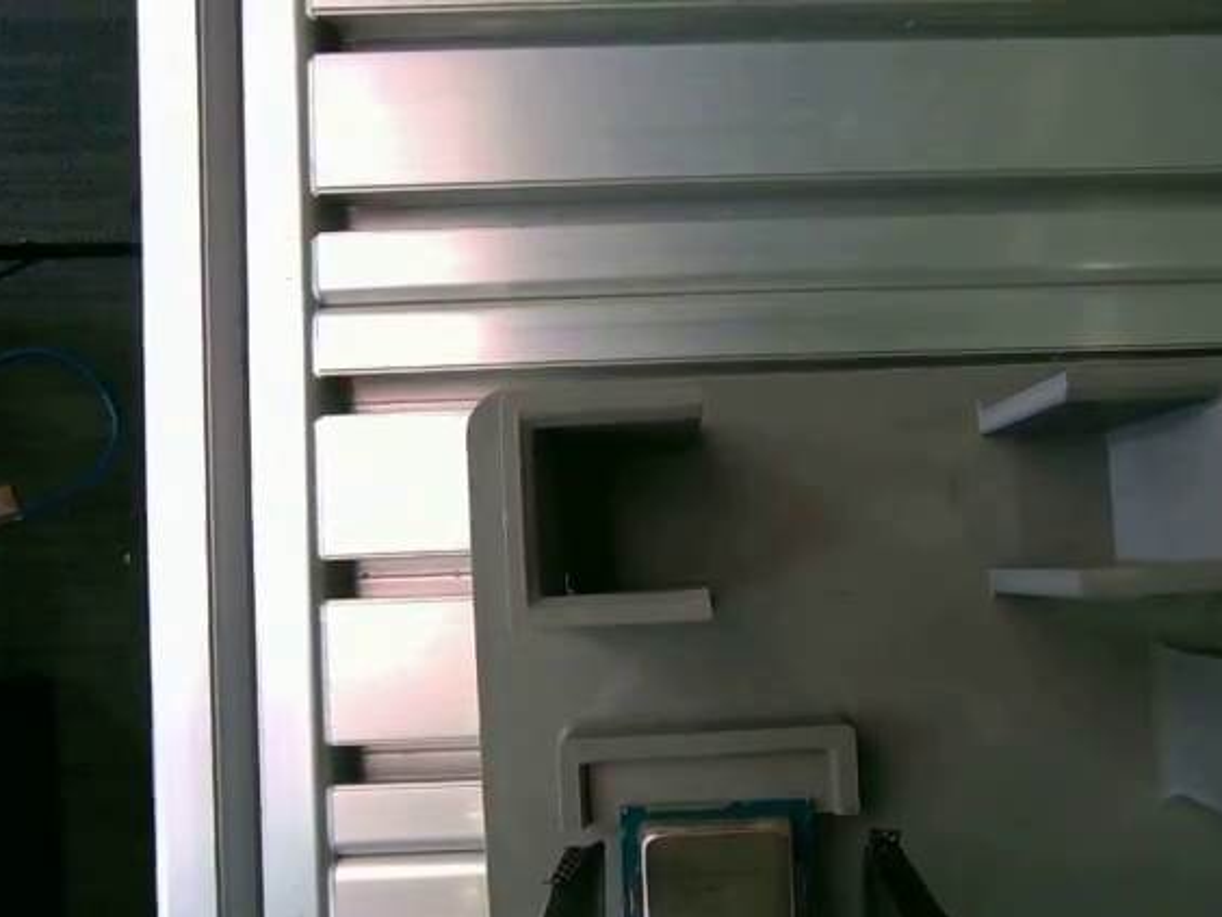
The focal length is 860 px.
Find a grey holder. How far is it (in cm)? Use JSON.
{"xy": [1140, 460], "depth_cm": 17.0}
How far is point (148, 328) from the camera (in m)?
0.184
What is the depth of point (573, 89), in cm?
18.7
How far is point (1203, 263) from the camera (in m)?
0.190
